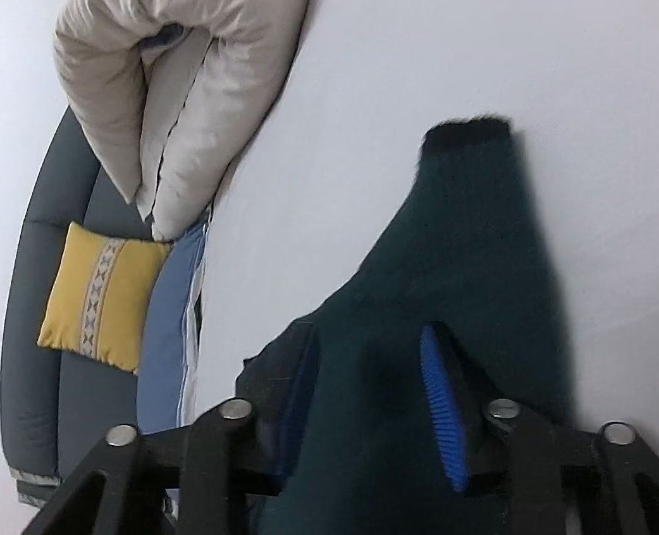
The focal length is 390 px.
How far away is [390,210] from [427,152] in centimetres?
4.1

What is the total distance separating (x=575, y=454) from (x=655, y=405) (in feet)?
0.082

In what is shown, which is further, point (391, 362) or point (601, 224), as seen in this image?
point (391, 362)

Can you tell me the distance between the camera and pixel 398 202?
0.174m

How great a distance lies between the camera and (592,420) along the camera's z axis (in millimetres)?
76

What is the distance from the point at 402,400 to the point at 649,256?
0.093 m

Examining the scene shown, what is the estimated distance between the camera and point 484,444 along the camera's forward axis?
67 millimetres

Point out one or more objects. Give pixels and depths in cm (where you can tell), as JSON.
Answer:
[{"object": "yellow cushion", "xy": [98, 298], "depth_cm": 102.6}, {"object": "garment", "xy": [478, 272], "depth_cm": 11.8}, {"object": "grey sofa", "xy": [29, 367]}, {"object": "black cuff", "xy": [468, 133], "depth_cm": 12.8}]

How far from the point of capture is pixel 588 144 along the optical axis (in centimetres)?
8.6

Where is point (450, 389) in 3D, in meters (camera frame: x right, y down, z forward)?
(0.027, 0.028, 0.083)

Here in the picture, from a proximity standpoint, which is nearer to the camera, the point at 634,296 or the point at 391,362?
the point at 634,296

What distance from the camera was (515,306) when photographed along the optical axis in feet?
0.344

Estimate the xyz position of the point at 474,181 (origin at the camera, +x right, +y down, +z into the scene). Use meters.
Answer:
(0.049, -0.029, 0.124)

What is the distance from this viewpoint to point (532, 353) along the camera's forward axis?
0.316 feet

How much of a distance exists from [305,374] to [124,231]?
1.322m

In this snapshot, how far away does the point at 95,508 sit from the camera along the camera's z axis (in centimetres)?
5.5

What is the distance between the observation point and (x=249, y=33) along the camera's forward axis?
12.58 inches

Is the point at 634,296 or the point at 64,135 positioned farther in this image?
the point at 64,135
